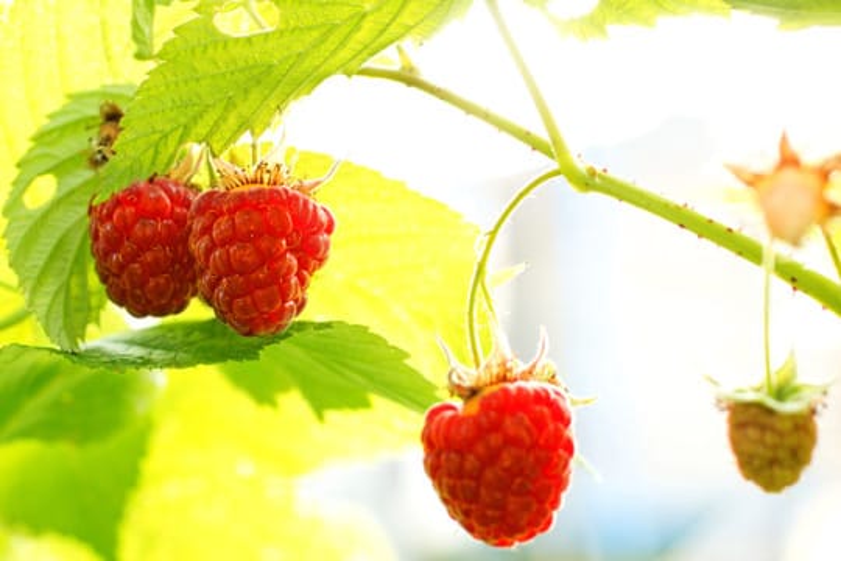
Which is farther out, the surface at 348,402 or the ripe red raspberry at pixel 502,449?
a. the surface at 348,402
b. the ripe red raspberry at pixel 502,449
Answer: a.
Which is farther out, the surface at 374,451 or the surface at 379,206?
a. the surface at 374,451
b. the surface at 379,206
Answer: a.
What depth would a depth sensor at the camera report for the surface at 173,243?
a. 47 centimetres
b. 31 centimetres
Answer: b.
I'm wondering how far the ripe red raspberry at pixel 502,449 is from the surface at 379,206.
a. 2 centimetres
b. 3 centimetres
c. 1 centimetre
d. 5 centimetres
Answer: d.
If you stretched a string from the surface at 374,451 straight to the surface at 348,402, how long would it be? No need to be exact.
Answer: 4 centimetres
